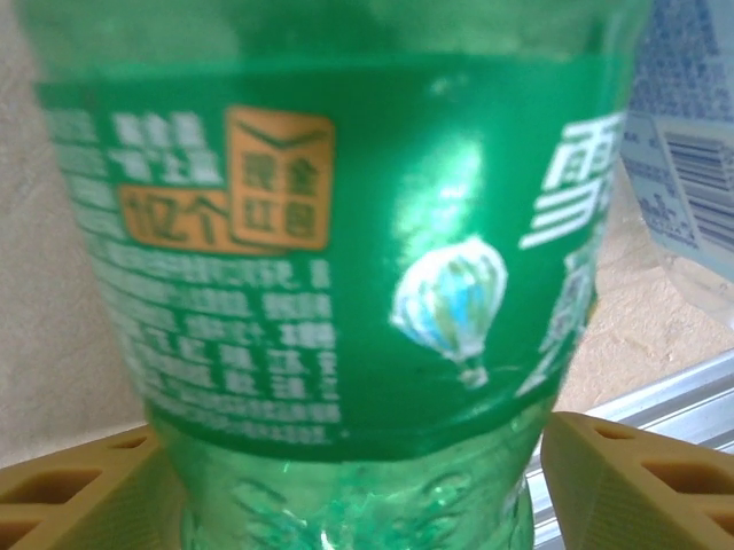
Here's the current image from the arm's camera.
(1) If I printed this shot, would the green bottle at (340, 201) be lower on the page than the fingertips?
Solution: No.
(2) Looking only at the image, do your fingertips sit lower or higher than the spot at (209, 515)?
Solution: Higher.
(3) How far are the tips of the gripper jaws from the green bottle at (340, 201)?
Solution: 63 mm.
